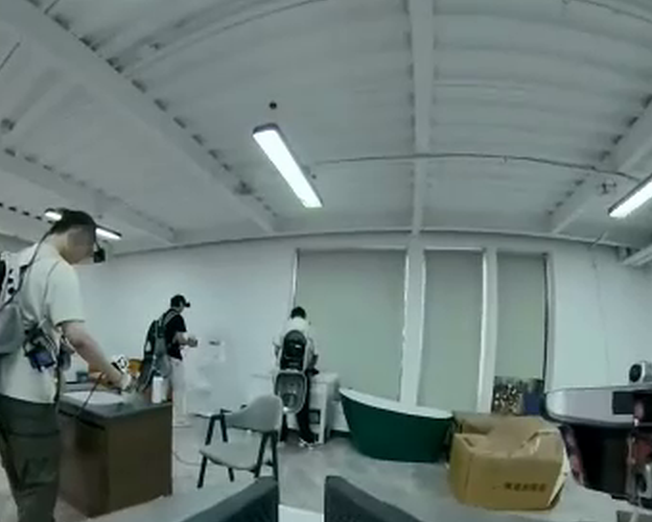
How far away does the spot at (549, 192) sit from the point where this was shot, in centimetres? 285.5 cm
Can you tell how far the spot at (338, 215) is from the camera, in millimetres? 4006 mm
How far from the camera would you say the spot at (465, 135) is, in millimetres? 2355 mm
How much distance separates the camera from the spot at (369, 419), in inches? 108.8 in
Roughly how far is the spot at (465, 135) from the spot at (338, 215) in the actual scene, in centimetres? 197.8 cm
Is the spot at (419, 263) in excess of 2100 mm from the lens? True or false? true
